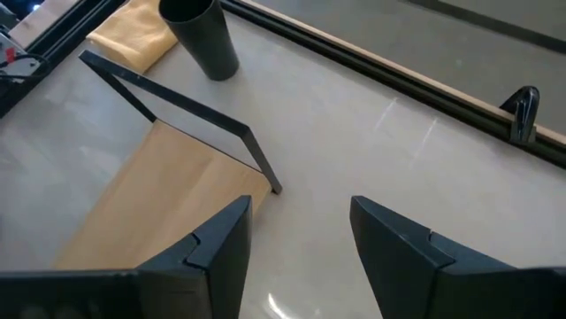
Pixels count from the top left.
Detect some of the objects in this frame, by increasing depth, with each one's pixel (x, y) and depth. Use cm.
black metal frame: [105, 68]; 27.1 cm
black clamp: [523, 105]; 34.7 cm
black cup: [200, 26]; 35.7 cm
wooden board: [174, 182]; 36.0 cm
black metal frame: [499, 127]; 36.2 cm
yellow cloth: [134, 36]; 50.4 cm
black metal frame: [57, 42]; 55.0 cm
wooden board: [39, 20]; 58.3 cm

